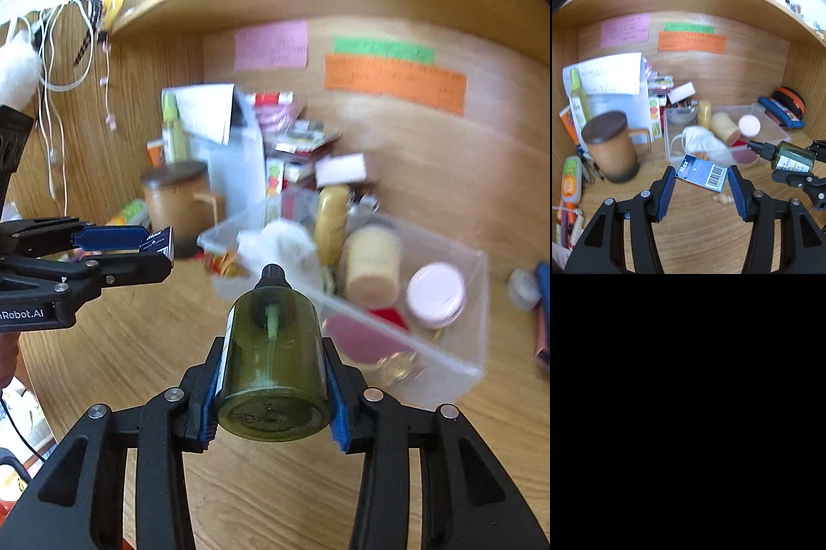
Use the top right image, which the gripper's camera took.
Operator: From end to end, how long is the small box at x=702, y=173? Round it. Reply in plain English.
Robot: 5 cm or so.
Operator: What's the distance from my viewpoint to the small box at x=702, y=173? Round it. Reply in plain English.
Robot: 12 cm.
